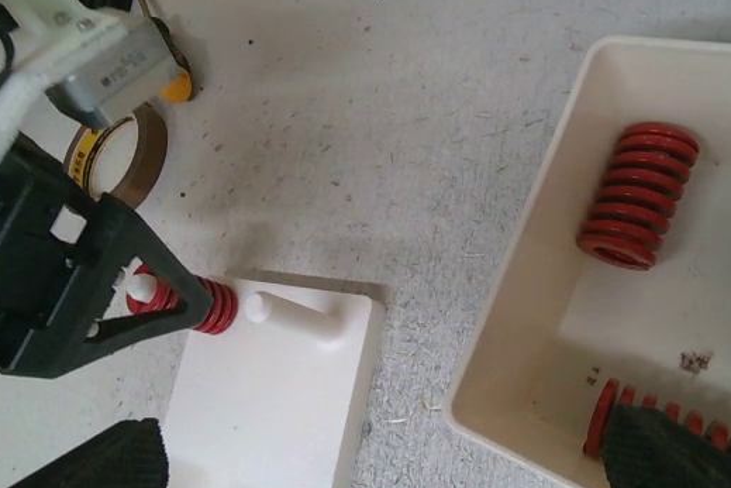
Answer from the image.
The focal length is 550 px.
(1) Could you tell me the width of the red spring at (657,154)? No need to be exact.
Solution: roughly 1 inch
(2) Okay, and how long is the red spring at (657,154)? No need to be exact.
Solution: roughly 2 inches
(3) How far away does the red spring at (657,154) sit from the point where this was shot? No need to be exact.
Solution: roughly 8 inches
